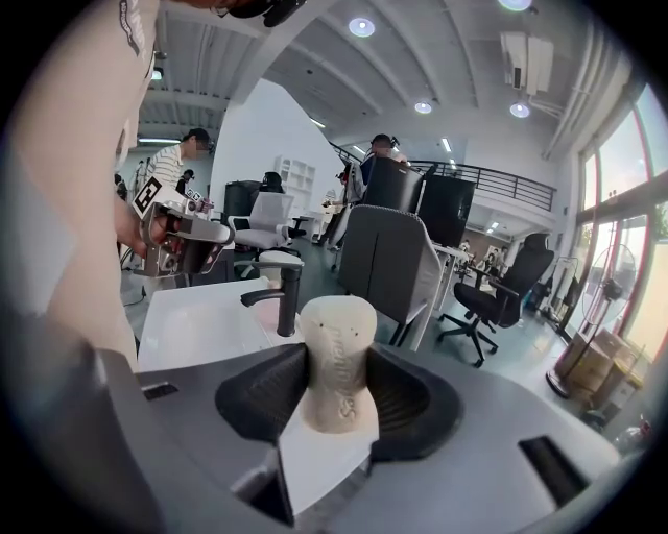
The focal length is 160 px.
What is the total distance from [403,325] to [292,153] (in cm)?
392.7

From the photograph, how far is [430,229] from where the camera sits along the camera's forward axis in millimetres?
988

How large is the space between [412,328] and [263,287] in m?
0.928

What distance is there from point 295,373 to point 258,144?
3604 mm

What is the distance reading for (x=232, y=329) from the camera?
0.395 meters

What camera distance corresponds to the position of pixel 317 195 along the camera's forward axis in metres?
4.005

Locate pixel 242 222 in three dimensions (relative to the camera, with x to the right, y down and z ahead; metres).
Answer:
(-1.025, -0.482, 1.508)

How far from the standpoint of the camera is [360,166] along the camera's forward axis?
4.240 ft

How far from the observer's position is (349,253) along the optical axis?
2.266ft

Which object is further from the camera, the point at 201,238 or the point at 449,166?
the point at 449,166

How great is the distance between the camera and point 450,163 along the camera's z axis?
13.686ft

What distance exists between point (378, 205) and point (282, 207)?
1111 millimetres

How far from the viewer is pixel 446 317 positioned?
136.1 cm

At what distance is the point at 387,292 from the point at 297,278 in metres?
0.393

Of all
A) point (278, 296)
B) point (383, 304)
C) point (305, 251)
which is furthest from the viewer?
point (305, 251)

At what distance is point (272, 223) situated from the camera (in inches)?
64.28

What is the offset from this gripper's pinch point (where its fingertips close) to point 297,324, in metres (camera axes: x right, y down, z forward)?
(-0.097, 0.096, 0.282)

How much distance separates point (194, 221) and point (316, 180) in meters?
4.264

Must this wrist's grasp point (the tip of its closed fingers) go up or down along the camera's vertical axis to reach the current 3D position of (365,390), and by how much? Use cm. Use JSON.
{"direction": "down", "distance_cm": 3.2}

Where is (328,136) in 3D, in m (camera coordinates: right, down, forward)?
(-0.424, -5.683, 5.633)

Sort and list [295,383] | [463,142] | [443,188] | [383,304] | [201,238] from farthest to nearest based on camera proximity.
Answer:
[463,142] > [443,188] > [383,304] > [201,238] > [295,383]

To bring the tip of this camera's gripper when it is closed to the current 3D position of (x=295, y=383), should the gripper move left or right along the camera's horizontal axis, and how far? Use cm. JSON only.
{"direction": "left", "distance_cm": 1.8}

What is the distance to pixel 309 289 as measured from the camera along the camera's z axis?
154.1 centimetres

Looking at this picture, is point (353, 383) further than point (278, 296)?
No

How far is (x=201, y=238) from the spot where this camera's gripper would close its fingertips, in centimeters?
22.2

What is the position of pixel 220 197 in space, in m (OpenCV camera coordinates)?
(-1.924, -1.148, 2.108)
